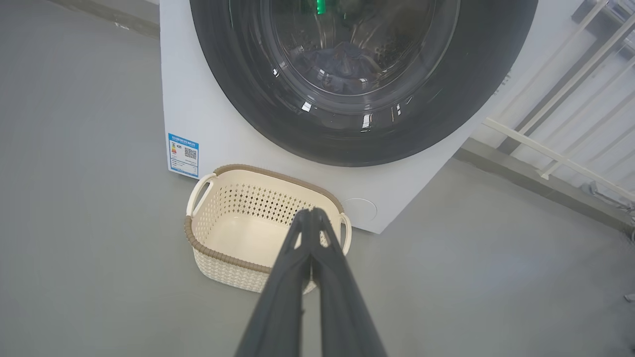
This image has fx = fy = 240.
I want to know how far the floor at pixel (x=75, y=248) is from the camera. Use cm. about 41.1cm
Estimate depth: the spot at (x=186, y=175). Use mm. about 580mm
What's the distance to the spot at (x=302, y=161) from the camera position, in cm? about 52.6cm
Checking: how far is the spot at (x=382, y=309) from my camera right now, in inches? about 21.0in
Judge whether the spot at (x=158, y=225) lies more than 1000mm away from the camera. no
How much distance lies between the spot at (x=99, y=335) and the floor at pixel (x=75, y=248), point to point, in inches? about 6.6in
